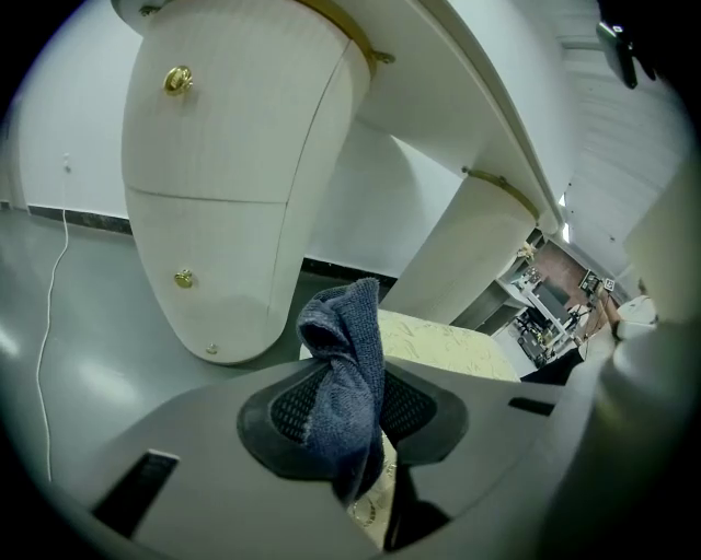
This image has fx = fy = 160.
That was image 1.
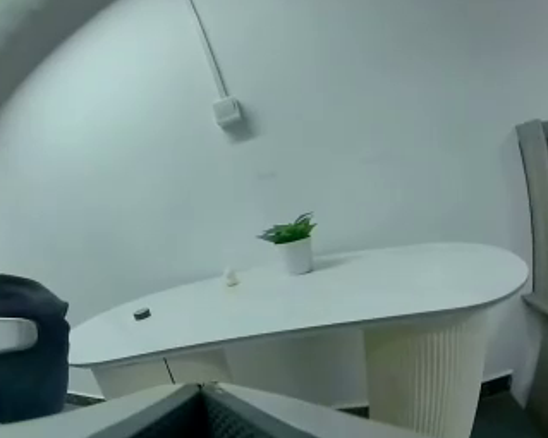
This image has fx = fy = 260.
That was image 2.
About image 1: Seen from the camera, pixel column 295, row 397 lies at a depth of 0.065m.
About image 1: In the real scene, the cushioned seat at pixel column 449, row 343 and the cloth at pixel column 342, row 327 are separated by 0.189m, point to point.
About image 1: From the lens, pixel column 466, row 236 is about 0.420m away.
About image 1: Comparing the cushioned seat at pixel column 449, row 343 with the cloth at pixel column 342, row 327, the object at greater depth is the cushioned seat.
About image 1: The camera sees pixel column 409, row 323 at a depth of 0.198m.
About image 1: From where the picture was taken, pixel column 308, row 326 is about 0.086m away.
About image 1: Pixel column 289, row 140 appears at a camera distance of 0.144m.
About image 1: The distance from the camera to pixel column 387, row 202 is 0.725m.
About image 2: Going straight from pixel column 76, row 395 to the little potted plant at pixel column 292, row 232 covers 1.852m.
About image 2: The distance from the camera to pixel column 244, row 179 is 0.954m.
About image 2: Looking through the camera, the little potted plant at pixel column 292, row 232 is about 0.732m away.
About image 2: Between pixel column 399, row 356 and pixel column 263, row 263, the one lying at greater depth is pixel column 263, row 263.
